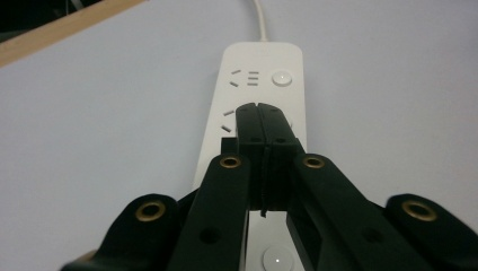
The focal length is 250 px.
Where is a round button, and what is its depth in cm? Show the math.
Position in the image: (277, 260)
Endpoints: (263, 258), (292, 258)
Span in pixels = 292 − 263 = 29 px
Physical span ≈ 1.5 cm
Depth = focal length × physical span ÷ span in pixels = 250 × 1.5 ÷ 29 = 12.9 cm
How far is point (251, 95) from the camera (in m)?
0.188
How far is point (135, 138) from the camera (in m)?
0.213
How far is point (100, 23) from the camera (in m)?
0.338
